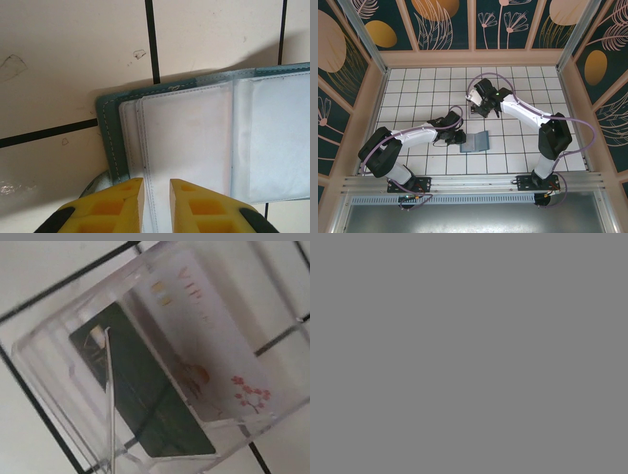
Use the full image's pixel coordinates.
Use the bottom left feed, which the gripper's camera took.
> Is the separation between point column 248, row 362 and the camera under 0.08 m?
No
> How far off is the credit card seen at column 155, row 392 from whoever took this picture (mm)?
Depth: 183 mm.
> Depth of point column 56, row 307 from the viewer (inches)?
Approximately 8.3 in.
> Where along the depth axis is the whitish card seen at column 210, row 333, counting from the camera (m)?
Close to 0.183 m.
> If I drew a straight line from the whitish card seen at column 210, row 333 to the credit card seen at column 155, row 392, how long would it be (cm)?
Straight line: 3.8 cm.
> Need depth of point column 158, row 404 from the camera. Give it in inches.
The camera is 7.4 in from point column 158, row 404.
